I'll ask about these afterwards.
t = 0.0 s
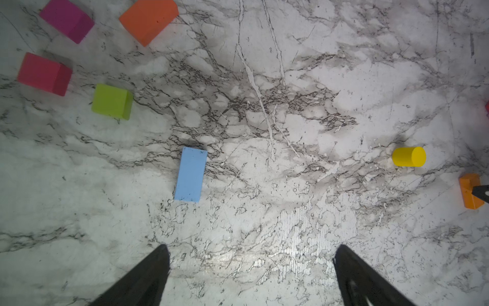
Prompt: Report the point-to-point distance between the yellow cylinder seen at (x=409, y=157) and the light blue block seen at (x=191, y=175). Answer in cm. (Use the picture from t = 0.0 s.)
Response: 32.6 centimeters

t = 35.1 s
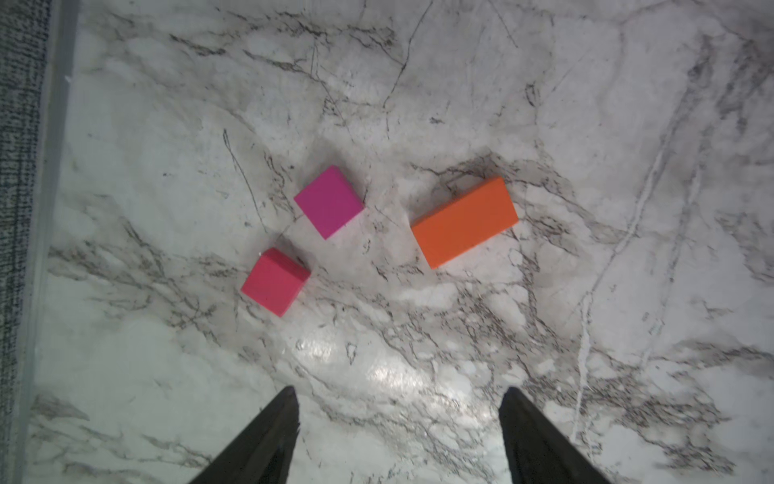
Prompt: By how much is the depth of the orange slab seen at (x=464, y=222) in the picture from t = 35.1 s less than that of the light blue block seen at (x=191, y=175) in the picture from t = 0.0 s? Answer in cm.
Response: 4.4 centimeters

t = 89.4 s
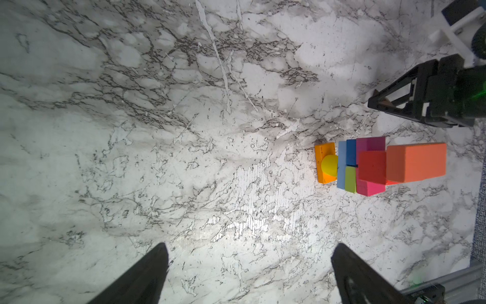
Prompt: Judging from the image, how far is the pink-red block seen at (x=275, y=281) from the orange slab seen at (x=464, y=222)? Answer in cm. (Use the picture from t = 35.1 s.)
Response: 12.2 centimeters

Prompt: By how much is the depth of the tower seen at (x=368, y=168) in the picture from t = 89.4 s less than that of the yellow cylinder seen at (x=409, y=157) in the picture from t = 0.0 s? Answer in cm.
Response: 9.4 centimeters

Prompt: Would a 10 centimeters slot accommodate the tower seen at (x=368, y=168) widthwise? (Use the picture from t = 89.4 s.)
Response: yes

